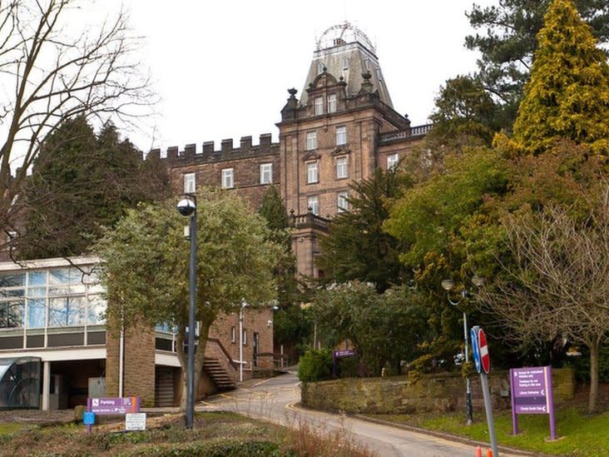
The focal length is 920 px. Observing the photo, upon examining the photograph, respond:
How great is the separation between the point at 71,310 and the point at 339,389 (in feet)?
35.9

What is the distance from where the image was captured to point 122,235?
91.3 ft

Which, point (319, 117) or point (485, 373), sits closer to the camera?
point (485, 373)

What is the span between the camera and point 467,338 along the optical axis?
92.0 ft

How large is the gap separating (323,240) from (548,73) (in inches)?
659

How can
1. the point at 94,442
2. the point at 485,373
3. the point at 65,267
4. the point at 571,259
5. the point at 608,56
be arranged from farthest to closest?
the point at 608,56 > the point at 65,267 > the point at 571,259 > the point at 94,442 > the point at 485,373

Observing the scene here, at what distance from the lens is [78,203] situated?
2824 cm

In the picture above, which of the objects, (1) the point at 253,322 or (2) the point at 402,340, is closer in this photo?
(2) the point at 402,340

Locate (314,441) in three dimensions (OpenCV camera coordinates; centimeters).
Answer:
(19, 381, 1641)

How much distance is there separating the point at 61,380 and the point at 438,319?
17026mm

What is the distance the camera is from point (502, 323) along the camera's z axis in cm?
2846

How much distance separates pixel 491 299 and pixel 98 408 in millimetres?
11114

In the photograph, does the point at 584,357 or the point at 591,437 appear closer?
the point at 591,437

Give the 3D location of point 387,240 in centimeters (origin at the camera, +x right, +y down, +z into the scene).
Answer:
(373, 56, 4115)

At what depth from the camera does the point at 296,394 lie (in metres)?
39.4

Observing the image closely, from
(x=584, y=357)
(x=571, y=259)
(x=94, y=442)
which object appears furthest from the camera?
(x=584, y=357)

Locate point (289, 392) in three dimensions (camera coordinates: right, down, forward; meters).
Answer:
(-0.68, 7.25, 40.54)

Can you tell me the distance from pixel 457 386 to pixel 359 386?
387 cm

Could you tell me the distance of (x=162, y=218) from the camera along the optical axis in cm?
2796

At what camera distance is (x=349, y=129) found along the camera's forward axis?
256 feet

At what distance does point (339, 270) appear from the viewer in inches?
1641

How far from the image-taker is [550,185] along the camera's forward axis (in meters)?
26.4

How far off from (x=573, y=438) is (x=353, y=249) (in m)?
19.5
